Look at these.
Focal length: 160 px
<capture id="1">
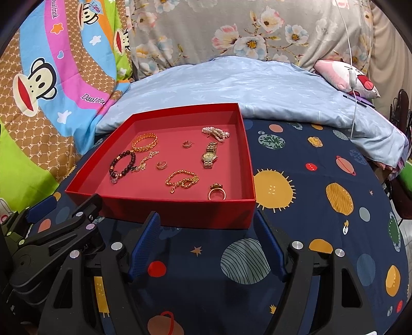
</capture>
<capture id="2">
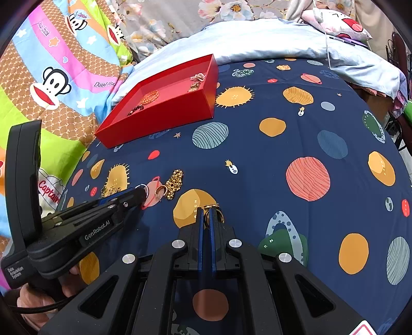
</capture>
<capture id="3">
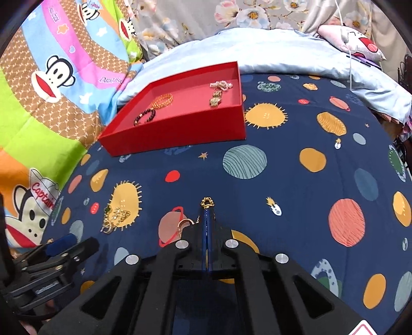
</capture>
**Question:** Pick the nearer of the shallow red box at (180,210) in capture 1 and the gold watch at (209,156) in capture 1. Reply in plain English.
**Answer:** The closer one is the shallow red box.

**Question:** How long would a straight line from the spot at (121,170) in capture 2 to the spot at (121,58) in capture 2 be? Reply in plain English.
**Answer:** That's roughly 38.1 inches.

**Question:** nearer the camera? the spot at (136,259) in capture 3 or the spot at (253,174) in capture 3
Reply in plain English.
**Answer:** Should be the spot at (136,259) in capture 3.

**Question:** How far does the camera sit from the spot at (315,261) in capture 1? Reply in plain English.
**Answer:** It's about 2.4 inches away.

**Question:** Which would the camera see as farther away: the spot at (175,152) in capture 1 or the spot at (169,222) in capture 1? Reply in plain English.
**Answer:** I'd go with the spot at (175,152) in capture 1.

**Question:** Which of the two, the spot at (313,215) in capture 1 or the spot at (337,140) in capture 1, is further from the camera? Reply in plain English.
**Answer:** The spot at (337,140) in capture 1 lies farther out.

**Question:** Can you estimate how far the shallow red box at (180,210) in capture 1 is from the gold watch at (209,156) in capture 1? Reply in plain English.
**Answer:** The distance is about 4.9 inches.

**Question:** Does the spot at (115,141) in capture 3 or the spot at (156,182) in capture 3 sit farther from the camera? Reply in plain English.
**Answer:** The spot at (115,141) in capture 3 sits farther back.

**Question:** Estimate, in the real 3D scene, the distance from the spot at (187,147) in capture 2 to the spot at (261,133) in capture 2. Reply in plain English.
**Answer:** My estimate is 3.8 inches.

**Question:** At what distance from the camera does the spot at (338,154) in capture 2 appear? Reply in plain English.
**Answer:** Around 5.1 inches.

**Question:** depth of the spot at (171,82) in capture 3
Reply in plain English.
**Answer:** Roughly 14.2 inches from the viewpoint.

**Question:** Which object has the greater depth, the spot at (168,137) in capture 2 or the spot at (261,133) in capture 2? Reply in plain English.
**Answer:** Farther: the spot at (168,137) in capture 2

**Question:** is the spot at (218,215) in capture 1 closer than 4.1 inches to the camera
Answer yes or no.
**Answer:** No

